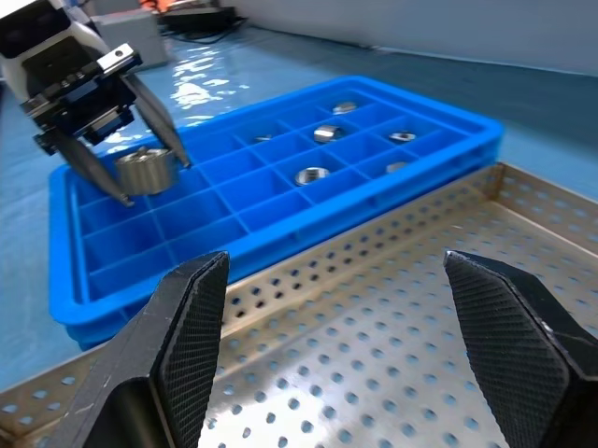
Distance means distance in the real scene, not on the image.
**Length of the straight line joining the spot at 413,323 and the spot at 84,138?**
249 mm

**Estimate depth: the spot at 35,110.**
212 mm

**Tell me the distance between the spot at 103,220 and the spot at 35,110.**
116 mm

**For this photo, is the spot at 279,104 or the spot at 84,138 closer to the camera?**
The spot at 84,138

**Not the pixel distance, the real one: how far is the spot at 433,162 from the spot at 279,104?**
197 mm

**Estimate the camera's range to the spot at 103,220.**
309 mm

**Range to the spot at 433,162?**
271 mm

